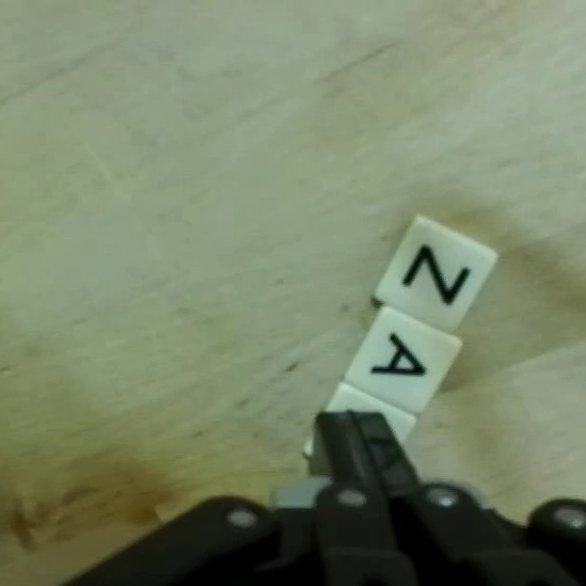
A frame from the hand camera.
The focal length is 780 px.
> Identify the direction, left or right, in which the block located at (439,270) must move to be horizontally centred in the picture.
left
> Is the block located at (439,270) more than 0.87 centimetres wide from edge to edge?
yes
